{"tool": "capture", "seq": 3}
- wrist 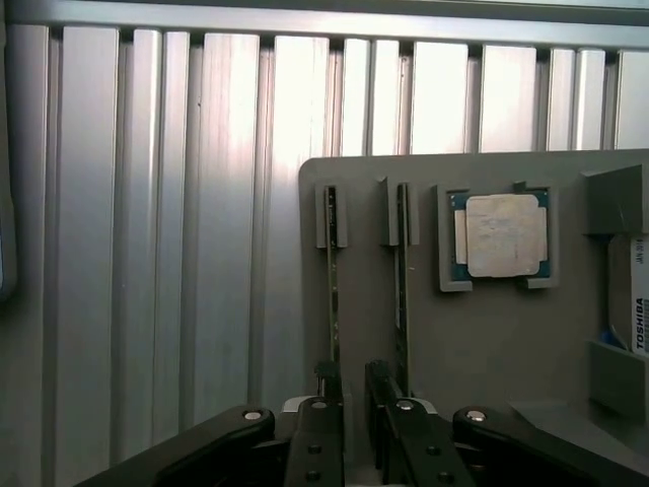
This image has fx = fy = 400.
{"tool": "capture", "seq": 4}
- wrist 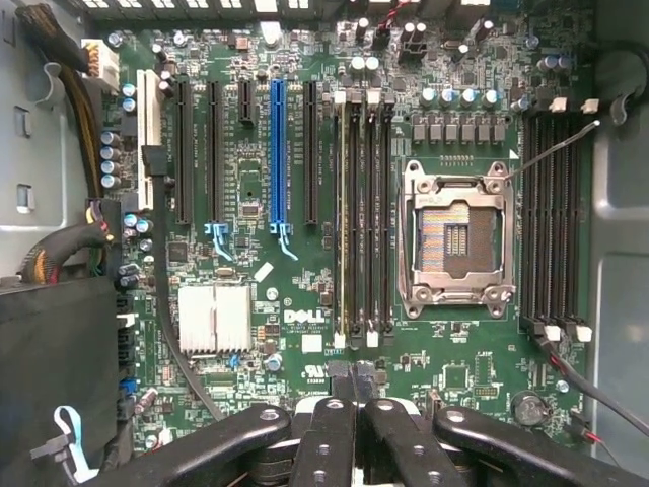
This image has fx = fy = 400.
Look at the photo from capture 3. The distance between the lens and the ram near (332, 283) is 208 mm.
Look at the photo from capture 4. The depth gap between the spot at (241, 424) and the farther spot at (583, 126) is 170 mm.
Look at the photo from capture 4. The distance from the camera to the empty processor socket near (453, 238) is 266 mm.
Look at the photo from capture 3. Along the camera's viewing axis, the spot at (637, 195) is 188 mm out.
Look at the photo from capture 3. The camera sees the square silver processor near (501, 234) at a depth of 209 mm.
